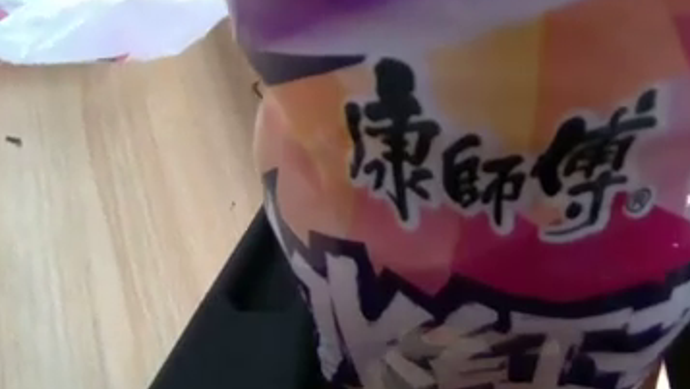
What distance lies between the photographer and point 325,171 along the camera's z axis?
0.214ft

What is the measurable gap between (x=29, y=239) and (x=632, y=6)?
0.259 m

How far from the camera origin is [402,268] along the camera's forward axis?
0.067 metres

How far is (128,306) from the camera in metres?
0.286

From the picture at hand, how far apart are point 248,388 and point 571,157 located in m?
0.044

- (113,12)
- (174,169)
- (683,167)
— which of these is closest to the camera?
(683,167)

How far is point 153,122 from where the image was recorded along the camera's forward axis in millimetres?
368

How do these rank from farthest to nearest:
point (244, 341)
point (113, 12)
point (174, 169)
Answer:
point (174, 169) → point (113, 12) → point (244, 341)

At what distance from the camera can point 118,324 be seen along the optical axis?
0.277 m

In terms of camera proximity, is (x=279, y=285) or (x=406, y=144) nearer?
(x=406, y=144)

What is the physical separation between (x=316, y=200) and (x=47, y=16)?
0.675ft

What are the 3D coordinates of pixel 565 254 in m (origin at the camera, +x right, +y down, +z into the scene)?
(0.022, 0.006, 0.061)

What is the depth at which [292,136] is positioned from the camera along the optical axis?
6.6 centimetres

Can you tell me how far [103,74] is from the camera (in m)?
0.353

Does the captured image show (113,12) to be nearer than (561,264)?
No

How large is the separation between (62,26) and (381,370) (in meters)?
0.213

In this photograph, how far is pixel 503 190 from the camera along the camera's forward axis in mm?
59

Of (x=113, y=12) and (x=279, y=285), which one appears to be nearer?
(x=279, y=285)

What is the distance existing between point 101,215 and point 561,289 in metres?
0.268

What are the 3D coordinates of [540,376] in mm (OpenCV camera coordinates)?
(23, 21, 72)

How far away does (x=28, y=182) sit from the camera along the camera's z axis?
0.276 m

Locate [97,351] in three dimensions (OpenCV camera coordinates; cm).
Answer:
(-9.2, 5.9, 26.1)

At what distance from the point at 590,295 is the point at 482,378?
0.017 m
